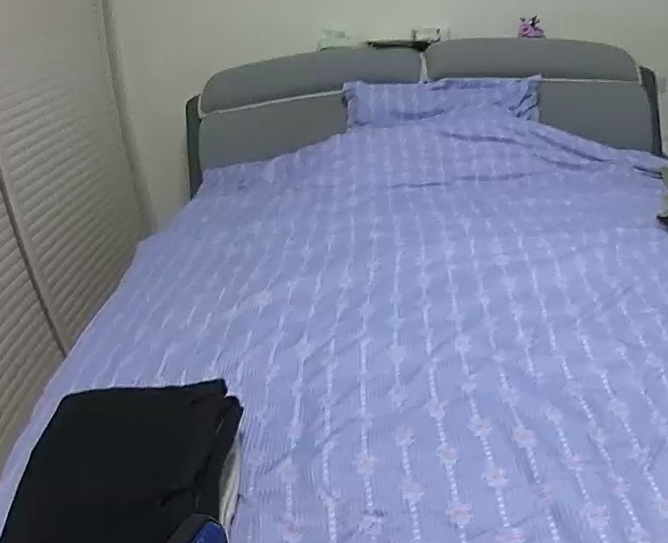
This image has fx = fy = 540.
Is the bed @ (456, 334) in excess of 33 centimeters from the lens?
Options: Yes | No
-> Yes
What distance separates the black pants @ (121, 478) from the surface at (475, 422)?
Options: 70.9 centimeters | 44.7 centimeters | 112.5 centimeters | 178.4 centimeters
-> 44.7 centimeters
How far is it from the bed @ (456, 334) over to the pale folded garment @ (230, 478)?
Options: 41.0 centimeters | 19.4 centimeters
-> 41.0 centimeters
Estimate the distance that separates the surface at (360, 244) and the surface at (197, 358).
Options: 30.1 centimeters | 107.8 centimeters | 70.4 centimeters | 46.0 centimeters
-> 46.0 centimeters
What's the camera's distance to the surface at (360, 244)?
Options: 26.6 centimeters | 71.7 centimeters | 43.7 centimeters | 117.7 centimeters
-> 117.7 centimeters
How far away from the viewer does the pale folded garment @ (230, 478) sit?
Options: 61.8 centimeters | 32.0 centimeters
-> 61.8 centimeters
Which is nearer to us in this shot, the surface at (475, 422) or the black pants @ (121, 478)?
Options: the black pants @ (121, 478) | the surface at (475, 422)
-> the black pants @ (121, 478)
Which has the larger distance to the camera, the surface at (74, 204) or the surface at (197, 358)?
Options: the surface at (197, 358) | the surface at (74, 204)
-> the surface at (74, 204)
